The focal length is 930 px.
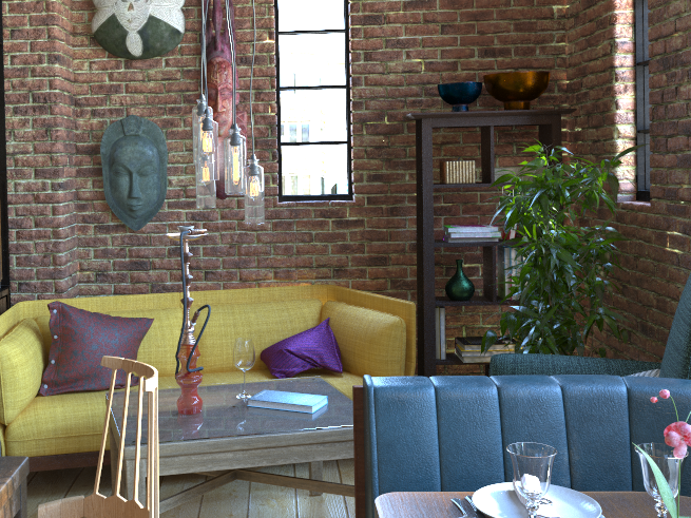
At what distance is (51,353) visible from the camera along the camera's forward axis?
4.27 meters

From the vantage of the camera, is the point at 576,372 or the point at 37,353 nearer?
the point at 576,372

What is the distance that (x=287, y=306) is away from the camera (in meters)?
4.96

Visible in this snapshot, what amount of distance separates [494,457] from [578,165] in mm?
1758

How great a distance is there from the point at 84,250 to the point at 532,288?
7.96 ft

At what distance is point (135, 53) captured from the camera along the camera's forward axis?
16.0ft

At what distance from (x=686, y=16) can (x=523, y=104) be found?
1242 millimetres

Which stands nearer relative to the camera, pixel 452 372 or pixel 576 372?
pixel 576 372

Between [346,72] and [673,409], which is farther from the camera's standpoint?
[346,72]

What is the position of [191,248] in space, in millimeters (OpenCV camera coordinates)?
(-847, -55, 5086)

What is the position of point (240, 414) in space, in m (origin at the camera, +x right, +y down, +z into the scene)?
(-0.39, 0.58, 3.51)

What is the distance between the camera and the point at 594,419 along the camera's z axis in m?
2.66

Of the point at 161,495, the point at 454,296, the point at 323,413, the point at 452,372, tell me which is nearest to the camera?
the point at 323,413

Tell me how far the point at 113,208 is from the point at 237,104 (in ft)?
2.91

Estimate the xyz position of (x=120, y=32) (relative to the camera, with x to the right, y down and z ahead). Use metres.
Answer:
(-1.20, -1.22, 4.82)

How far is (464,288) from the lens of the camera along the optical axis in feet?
16.1

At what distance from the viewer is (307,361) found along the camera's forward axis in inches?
182

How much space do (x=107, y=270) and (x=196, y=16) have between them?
4.89ft

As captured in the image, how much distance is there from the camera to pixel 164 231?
5.06m

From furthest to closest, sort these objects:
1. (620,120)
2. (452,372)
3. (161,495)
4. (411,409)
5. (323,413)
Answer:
(452,372) → (620,120) → (161,495) → (323,413) → (411,409)

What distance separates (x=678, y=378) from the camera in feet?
9.76

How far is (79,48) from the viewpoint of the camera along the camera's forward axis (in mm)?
4931

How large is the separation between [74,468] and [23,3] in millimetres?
2342
